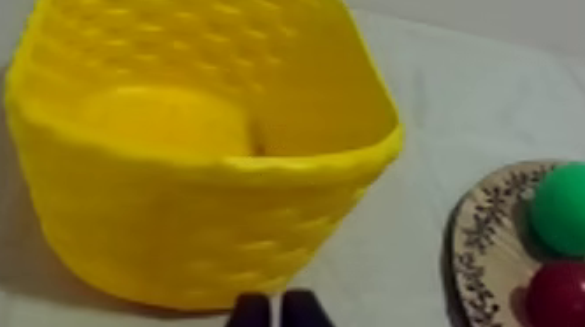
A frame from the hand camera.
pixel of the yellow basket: (195, 130)
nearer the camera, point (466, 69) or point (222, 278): Point (222, 278)
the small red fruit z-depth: 375 mm
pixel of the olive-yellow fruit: Not in view
